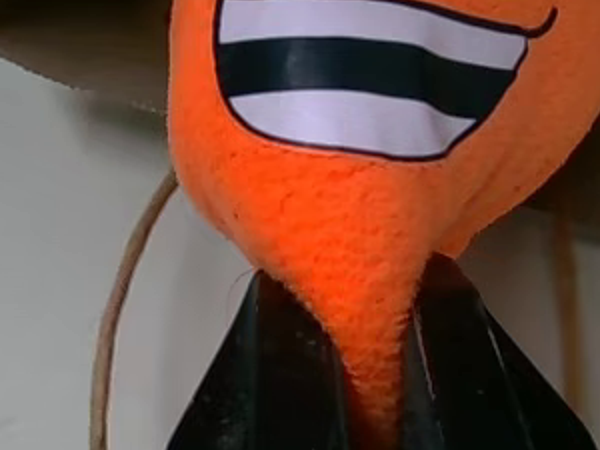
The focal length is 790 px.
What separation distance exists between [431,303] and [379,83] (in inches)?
0.96

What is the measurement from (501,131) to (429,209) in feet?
0.051

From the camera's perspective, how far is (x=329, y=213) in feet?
0.268

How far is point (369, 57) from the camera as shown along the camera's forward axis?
8.7 centimetres

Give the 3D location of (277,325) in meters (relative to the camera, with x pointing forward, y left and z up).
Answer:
(0.076, 0.002, -0.009)

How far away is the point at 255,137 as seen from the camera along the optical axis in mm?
88

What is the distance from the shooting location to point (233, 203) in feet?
0.290

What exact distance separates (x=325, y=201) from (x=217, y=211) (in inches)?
0.61

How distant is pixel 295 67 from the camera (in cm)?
8.8

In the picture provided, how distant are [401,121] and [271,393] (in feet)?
0.109

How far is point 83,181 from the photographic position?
0.612 feet

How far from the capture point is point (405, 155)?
8.4 centimetres

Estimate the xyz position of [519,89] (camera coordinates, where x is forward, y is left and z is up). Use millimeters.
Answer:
(93, -26, 16)

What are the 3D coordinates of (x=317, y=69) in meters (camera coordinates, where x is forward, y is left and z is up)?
(0.087, -0.002, 0.017)

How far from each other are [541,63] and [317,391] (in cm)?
5.0

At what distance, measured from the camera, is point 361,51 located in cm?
8.7

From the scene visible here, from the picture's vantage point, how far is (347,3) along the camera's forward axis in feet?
0.292

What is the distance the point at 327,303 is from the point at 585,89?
4.5cm
